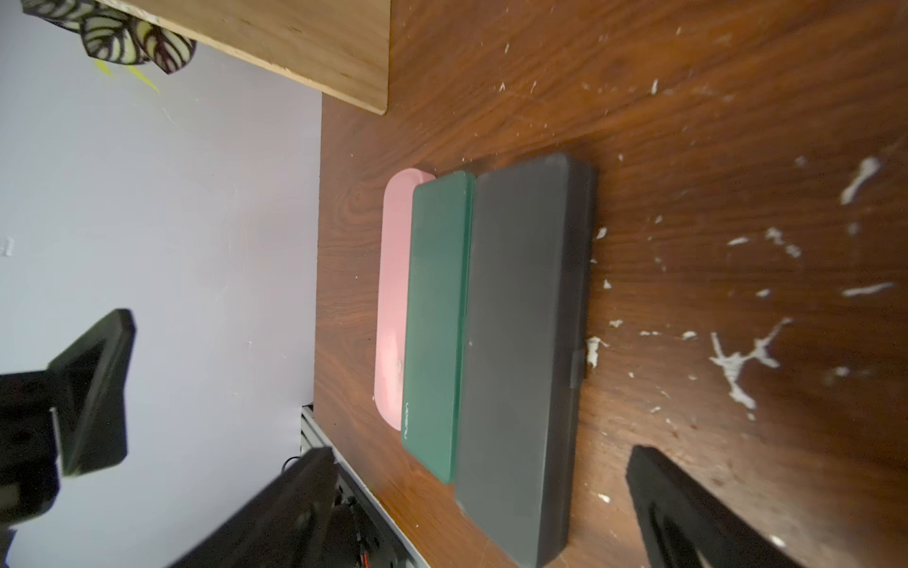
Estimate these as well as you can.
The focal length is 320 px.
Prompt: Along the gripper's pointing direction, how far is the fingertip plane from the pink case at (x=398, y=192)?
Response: I'd say 247 mm.

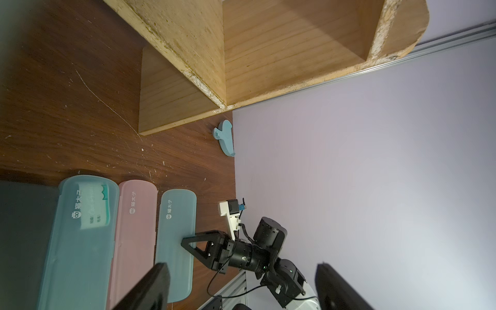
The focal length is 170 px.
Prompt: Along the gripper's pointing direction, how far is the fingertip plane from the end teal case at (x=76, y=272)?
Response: I'd say 94 mm.

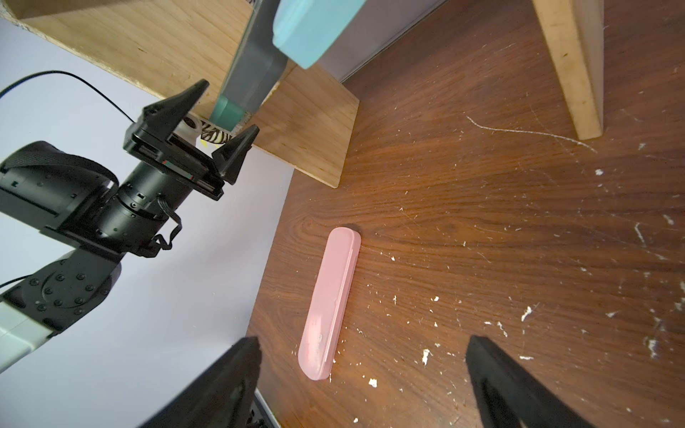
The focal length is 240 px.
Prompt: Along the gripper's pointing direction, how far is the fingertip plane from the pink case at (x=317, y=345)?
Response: I'd say 182 mm.

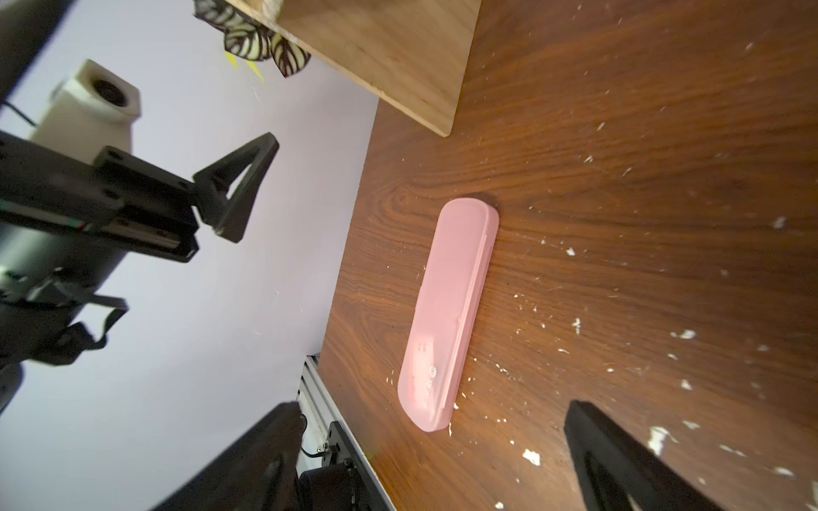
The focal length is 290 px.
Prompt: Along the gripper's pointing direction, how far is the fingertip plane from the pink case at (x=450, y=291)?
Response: I'd say 179 mm.

